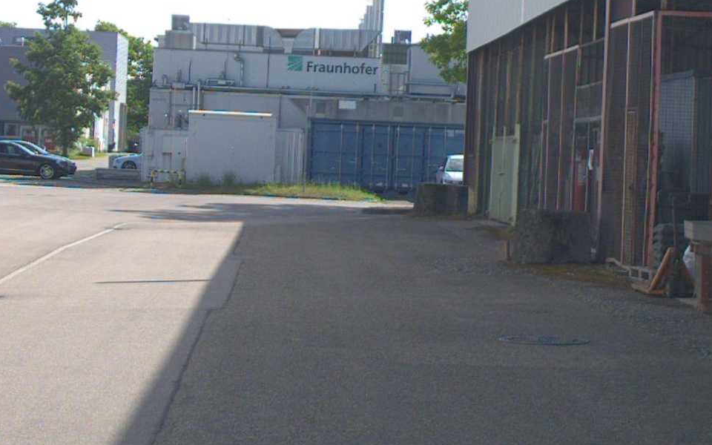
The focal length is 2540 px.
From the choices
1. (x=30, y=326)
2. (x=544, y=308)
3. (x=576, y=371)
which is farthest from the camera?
(x=544, y=308)

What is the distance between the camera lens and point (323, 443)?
1323 cm

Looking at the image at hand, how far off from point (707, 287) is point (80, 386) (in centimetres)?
1244

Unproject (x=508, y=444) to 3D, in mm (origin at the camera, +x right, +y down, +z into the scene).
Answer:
(787, 1142, 13262)

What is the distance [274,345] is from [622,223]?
16.1 metres

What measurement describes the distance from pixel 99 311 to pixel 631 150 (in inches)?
502

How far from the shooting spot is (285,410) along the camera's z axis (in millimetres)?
14763

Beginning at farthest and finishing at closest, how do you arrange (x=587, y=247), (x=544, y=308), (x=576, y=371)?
(x=587, y=247), (x=544, y=308), (x=576, y=371)

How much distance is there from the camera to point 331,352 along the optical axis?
18.8 meters

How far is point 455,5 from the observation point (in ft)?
235

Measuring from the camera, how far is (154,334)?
2029 centimetres

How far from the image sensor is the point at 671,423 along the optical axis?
48.0ft

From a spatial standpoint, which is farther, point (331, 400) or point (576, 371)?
point (576, 371)

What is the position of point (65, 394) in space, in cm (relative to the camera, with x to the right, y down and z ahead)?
(-175, 104, 1532)

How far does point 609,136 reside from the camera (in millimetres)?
41893

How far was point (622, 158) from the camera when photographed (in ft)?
114

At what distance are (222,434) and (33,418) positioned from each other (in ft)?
4.04

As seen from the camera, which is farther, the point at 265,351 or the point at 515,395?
the point at 265,351

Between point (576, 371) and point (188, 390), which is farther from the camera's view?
point (576, 371)

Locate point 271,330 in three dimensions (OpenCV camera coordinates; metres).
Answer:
(-0.69, 0.87, 20.69)

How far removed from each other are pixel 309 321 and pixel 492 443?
350 inches

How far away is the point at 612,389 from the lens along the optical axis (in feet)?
54.4

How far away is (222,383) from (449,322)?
19.4 ft
